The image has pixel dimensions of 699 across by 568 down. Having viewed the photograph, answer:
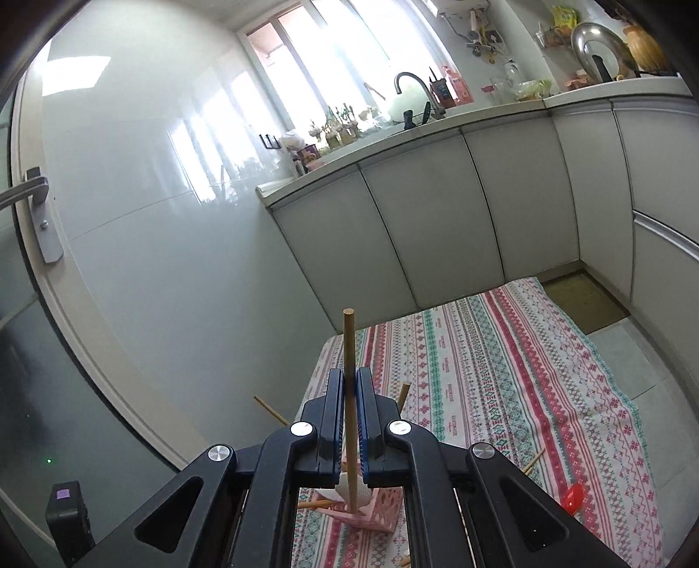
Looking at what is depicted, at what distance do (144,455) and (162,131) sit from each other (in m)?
0.853

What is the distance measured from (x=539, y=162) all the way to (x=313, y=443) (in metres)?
1.141

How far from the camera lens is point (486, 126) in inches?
28.15

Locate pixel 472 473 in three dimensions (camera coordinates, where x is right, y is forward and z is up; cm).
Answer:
(3.3, 5.7, -4.5)

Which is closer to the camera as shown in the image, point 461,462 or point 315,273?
point 461,462

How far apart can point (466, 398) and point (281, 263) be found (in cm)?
83.4

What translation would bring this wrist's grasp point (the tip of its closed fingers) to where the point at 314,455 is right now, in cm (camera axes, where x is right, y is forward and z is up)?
(-1.2, -5.7, -0.8)

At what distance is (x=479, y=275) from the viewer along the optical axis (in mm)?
1018

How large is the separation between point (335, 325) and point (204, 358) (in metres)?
0.753

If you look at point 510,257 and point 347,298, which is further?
point 347,298

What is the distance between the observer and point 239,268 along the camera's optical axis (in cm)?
78.9

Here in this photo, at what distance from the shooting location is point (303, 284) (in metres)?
1.136

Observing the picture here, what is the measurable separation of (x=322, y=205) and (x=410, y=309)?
576mm

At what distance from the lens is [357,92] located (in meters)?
1.244

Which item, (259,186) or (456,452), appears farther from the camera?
(259,186)

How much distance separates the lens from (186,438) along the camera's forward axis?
35.4cm

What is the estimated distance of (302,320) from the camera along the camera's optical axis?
41.26 inches

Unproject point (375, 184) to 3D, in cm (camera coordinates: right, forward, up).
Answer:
(9.0, 91.4, 45.0)

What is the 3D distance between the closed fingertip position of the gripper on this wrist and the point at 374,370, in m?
0.466

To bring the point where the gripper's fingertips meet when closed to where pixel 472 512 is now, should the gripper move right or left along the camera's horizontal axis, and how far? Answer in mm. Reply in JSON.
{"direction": "right", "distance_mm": 30}

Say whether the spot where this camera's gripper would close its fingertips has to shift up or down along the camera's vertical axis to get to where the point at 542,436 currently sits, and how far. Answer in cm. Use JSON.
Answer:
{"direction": "down", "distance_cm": 14.4}

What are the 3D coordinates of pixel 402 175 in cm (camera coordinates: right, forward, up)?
(18.6, 88.0, 47.5)

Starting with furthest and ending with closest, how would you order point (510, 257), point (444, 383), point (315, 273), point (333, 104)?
point (333, 104)
point (315, 273)
point (510, 257)
point (444, 383)

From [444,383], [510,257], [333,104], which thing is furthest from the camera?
[333,104]

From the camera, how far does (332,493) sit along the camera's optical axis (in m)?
0.259

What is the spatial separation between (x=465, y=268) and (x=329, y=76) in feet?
4.693

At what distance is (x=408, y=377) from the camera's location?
1.697 ft
